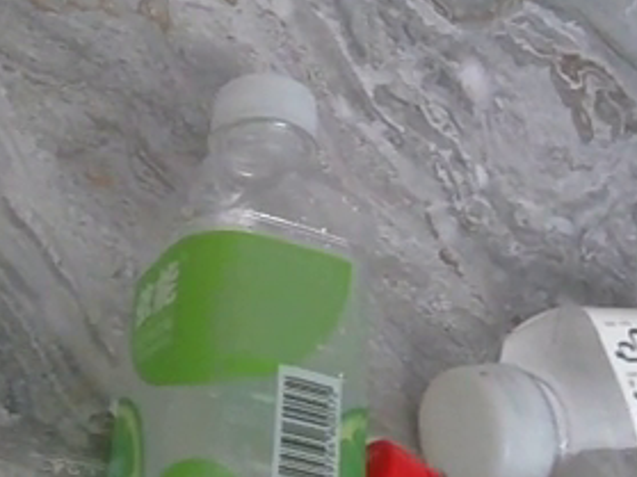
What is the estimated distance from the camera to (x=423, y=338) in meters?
0.316

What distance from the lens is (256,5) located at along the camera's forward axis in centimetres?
34.1

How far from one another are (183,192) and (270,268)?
76mm

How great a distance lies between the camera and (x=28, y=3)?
0.945ft

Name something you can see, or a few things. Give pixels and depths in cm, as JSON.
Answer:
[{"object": "green-labelled bottle", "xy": [238, 361], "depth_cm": 21.0}]

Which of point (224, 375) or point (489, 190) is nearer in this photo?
point (224, 375)

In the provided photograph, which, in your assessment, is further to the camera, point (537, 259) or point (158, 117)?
point (537, 259)

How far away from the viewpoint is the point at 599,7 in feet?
1.492

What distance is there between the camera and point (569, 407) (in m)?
0.278

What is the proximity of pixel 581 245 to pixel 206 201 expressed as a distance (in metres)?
0.192

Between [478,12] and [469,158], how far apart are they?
0.080 m

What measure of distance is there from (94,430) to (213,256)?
0.063 m

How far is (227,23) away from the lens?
329 mm

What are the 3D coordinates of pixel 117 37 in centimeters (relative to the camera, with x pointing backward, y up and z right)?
(-30.1, 6.9, -6.9)

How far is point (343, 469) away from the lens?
0.212 m

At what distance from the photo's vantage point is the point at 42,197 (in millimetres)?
262

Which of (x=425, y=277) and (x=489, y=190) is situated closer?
(x=425, y=277)

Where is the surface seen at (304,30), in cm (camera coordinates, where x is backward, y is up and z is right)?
(-34.8, 8.0, -0.6)
